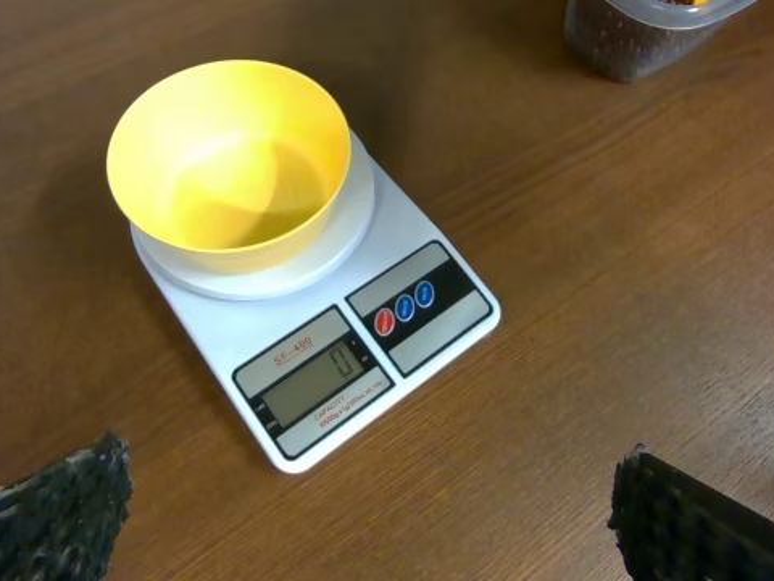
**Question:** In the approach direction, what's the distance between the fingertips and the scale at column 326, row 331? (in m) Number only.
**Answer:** 0.178

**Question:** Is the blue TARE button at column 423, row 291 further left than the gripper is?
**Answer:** no

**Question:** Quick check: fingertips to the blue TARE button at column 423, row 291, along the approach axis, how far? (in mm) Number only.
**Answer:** 202

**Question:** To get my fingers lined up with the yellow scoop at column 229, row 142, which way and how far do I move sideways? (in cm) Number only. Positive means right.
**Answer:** -8.9

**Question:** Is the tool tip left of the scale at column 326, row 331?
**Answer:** no

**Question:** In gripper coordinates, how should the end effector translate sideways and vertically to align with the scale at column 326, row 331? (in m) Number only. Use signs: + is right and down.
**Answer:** [-0.029, 0.074]

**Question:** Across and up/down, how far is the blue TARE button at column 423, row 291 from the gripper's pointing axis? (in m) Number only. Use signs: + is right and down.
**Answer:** [0.026, 0.061]

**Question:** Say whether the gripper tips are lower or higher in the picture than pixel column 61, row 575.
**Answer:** higher

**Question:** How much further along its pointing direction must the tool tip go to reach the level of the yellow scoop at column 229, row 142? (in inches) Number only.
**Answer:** 9.7

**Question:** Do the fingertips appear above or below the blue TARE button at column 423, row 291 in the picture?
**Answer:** below

